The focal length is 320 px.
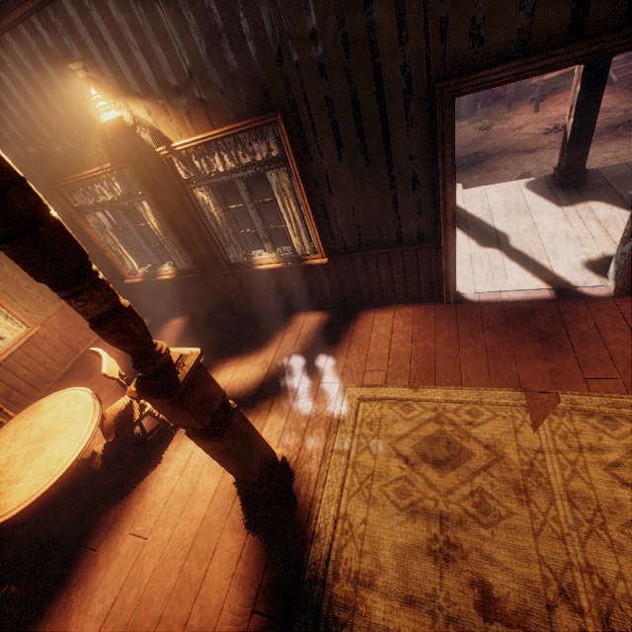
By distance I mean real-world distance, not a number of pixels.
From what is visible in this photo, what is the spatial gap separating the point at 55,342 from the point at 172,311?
6.12 feet

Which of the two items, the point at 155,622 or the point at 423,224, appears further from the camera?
the point at 423,224

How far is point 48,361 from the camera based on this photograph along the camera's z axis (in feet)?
16.9

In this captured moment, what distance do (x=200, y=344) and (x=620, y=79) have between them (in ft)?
49.7

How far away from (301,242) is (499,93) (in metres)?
12.6

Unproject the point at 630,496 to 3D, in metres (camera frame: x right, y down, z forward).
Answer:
(2.12, 1.22, 2.13)

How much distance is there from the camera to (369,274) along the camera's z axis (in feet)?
13.0

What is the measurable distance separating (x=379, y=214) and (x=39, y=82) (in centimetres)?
390

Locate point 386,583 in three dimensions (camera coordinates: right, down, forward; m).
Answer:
(0.48, 1.83, 2.17)

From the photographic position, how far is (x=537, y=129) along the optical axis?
930 cm

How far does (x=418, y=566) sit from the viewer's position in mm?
2182

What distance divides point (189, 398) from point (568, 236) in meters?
4.90

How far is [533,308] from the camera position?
11.5 ft

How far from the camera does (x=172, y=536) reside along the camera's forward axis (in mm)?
2848

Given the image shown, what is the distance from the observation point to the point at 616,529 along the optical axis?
2031 millimetres

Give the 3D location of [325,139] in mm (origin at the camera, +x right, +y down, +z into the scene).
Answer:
(90, -1696, 3041)

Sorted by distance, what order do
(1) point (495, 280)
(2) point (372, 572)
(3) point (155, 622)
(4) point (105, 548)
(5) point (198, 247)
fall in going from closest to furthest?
(2) point (372, 572) → (3) point (155, 622) → (4) point (105, 548) → (1) point (495, 280) → (5) point (198, 247)

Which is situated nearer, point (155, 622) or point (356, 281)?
point (155, 622)

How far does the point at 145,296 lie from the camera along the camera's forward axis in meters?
5.55

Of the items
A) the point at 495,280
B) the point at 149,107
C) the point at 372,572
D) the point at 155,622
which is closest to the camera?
the point at 372,572

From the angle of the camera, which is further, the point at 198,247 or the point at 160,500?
the point at 198,247

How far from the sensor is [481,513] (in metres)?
2.29

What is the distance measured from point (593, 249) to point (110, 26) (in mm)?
5630
